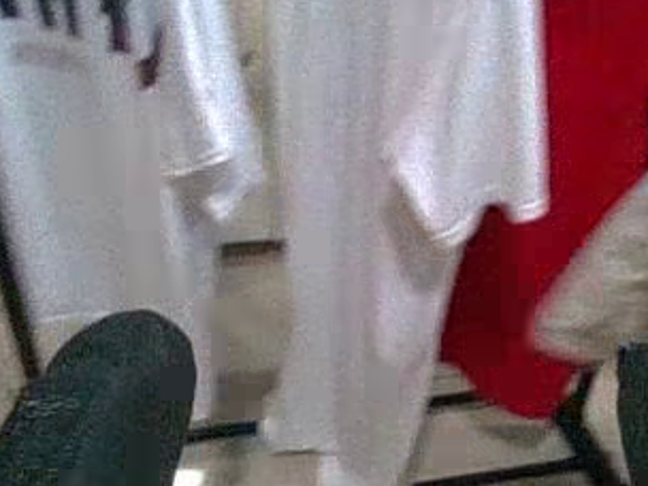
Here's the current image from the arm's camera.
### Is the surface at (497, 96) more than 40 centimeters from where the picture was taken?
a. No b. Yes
b.

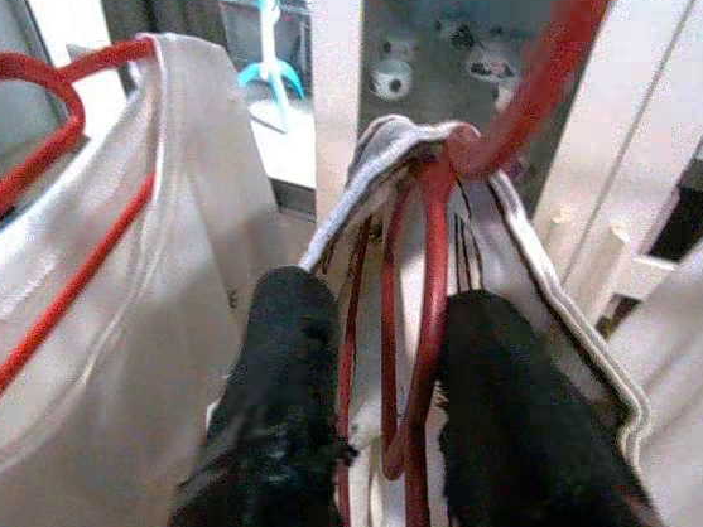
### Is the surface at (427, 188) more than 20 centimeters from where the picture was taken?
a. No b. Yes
a.

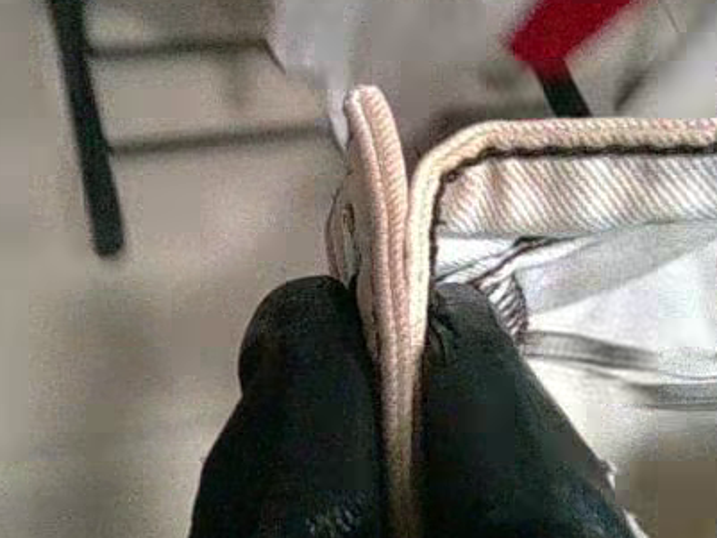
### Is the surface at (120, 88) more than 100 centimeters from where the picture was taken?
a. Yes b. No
b.

